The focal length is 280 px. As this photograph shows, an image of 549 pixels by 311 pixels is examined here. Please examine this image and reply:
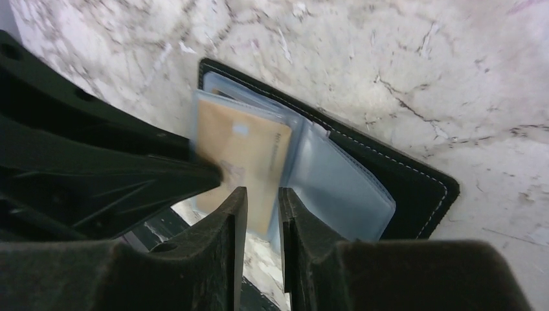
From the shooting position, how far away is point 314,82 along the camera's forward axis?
137mm

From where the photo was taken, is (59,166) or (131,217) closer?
(59,166)

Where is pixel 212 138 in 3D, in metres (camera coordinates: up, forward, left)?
(0.011, 0.163, 0.037)

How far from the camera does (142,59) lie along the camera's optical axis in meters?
0.237

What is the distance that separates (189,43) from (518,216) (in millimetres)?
198

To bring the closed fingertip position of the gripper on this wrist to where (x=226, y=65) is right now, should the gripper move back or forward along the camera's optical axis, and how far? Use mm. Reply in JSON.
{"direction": "forward", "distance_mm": 21}

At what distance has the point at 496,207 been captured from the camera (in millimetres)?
104

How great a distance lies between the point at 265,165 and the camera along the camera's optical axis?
0.161m

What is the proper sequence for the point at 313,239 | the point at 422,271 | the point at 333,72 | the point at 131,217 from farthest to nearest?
the point at 131,217
the point at 333,72
the point at 313,239
the point at 422,271

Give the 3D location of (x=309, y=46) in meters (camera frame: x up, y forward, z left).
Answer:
(0.052, 0.132, -0.016)

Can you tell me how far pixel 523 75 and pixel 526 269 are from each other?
7.2 cm

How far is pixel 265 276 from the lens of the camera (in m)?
0.227

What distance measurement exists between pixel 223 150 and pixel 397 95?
0.098 metres

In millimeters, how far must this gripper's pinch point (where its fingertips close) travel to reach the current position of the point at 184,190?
51

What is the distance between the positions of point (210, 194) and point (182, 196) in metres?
0.020

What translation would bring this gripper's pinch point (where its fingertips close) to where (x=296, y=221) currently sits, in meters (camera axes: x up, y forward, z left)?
(-0.003, -0.056, -0.014)

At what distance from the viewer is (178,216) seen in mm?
300

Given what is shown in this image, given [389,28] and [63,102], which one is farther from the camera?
[63,102]

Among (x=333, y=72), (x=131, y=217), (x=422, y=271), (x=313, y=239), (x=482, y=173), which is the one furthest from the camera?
(x=131, y=217)

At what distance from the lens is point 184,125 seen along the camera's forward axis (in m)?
0.229

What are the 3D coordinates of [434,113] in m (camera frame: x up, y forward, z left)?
(0.017, 0.107, -0.060)

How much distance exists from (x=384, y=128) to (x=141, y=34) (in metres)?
0.206

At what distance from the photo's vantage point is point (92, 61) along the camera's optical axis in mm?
312

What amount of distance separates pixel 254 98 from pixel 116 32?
0.180 m

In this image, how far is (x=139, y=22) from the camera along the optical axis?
22.1 cm

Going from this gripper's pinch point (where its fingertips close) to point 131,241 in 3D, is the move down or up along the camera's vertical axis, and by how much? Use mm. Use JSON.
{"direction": "down", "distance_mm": 115}

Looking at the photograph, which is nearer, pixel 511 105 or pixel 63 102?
pixel 511 105
